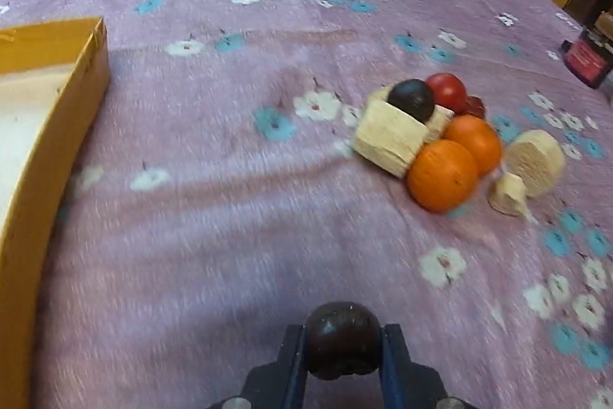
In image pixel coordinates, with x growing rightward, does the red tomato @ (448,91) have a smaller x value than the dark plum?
No.
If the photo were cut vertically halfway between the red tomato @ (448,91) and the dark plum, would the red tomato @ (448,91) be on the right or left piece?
Right.
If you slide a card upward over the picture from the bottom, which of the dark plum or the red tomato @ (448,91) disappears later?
The red tomato.
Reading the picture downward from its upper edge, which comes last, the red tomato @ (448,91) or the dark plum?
The dark plum.
